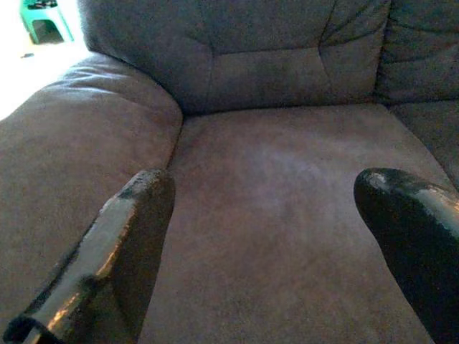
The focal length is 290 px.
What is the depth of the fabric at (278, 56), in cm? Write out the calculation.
Real size ≈ 56.7 cm
Endpoints: (115, 56), (378, 56)
Size in pixels = 378 − 115 = 263 px
Depth = focal length × real size ÷ size in pixels = 290 × 56.7 ÷ 263 = 62.5 cm
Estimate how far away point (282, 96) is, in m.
0.639
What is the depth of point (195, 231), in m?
0.414
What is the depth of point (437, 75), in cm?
62.9
